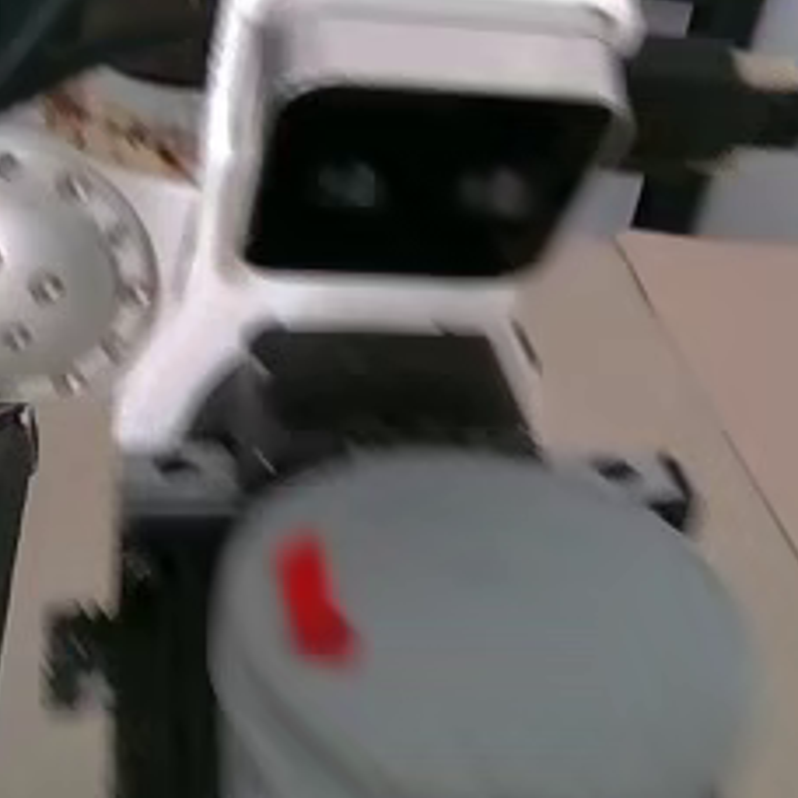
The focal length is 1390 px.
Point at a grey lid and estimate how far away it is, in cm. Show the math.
Location: (519, 687)
Edges: (215, 631), (743, 631)
Apparent size = 743 - 215 = 528 px
Real size ~ 4.6 cm
Depth = focal length * real size / apparent size = 1390 * 4.6 / 528 = 12.1 cm
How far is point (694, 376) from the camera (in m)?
0.612
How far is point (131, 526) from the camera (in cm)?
16.4
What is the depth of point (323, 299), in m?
0.183
